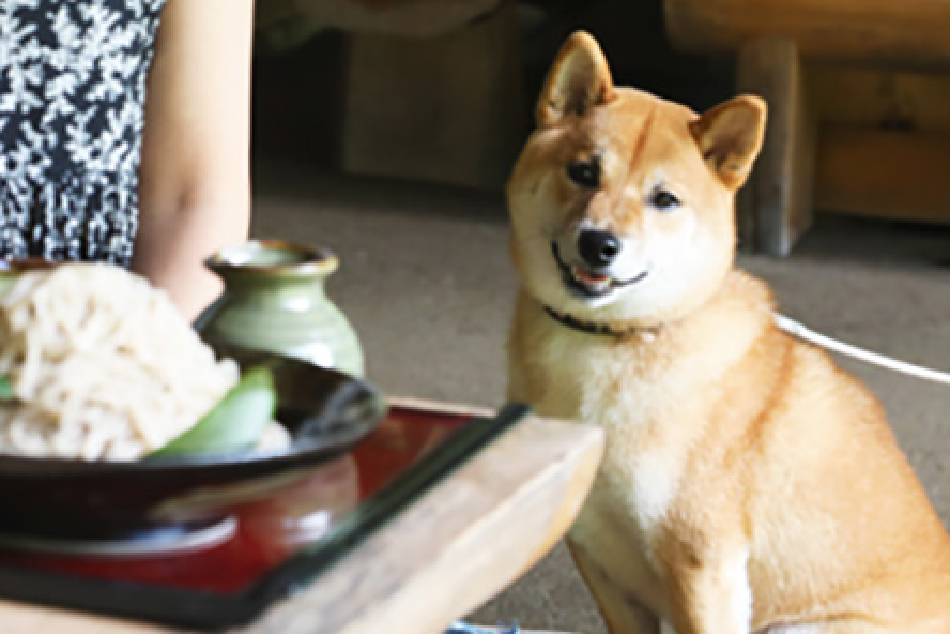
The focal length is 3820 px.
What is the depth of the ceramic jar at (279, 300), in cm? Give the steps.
Endpoints: (194, 322), (365, 364)
Actual size ≈ 7.3 cm
Size in the image = sqrt((365 - 194)^2 + (364 - 322)^2) = 176 px
Depth = focal length * actual size / size in the image = 3820 * 7.3 / 176 = 158.4 cm
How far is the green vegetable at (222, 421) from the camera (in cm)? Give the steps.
Endpoints: (152, 460), (260, 366)
Actual size ≈ 5.5 cm
Size in the image = sqrt((260 - 152)^2 + (460 - 366)^2) = 143 px
Depth = focal length * actual size / size in the image = 3820 * 5.5 / 143 = 146.9 cm
